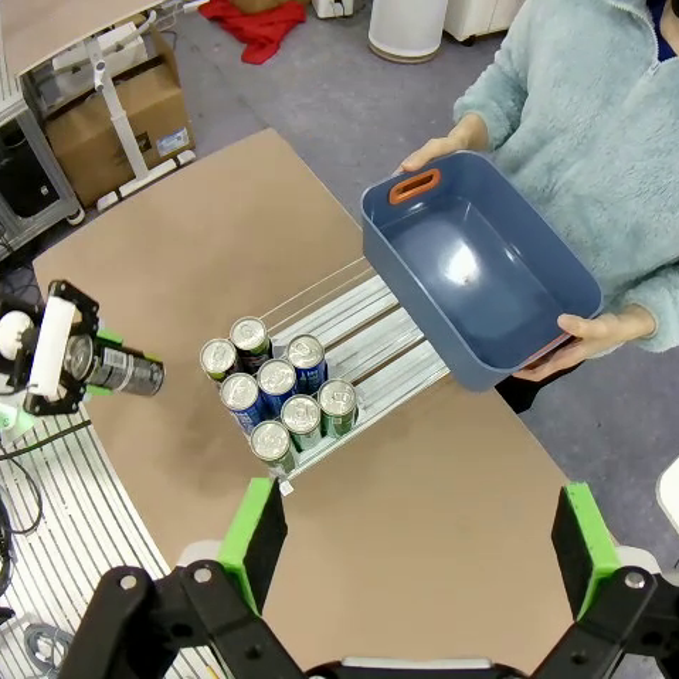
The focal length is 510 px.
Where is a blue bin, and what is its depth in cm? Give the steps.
Position in the image: (465, 254)
Endpoints: (410, 174), (542, 352)
Apparent size = √((542 - 410)² + (352 - 174)²) = 222 px
Real size ≈ 29.2 cm
Distance = focal length · real size / apparent size = 510 · 29.2 / 222 = 67.1 cm
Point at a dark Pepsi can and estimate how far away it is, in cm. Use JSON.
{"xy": [305, 352], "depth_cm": 68.0}
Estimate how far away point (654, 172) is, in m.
0.54
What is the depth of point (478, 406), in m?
0.83
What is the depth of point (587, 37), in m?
0.52
